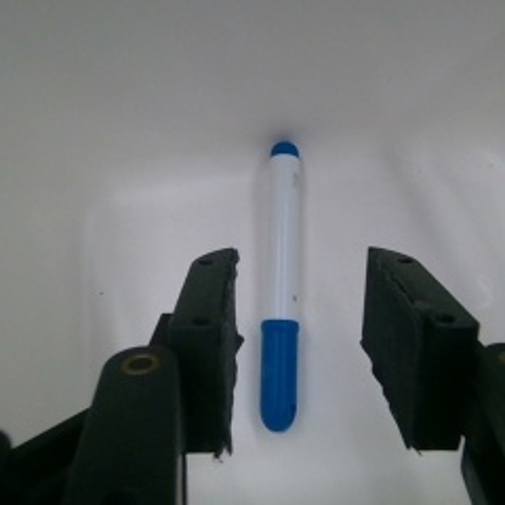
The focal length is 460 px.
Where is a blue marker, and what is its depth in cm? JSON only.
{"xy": [280, 327], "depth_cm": 21.2}
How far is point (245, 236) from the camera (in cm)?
22.9
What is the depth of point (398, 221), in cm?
22.5
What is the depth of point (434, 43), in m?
0.18
